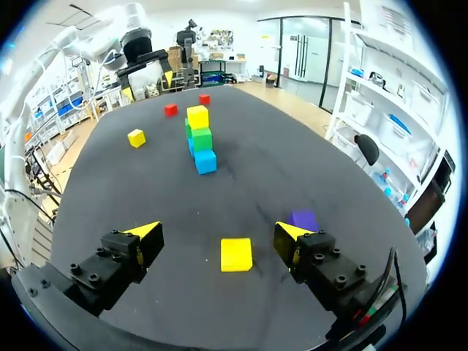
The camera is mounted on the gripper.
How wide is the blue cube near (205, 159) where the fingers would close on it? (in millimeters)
34 millimeters

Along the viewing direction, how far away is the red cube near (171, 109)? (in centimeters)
43.1 centimeters

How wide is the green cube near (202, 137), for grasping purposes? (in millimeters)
29 millimeters

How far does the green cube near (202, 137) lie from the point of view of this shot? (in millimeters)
240 millimeters

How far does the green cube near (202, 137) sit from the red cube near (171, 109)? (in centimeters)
26.6 centimeters

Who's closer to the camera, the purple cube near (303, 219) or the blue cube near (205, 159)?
the purple cube

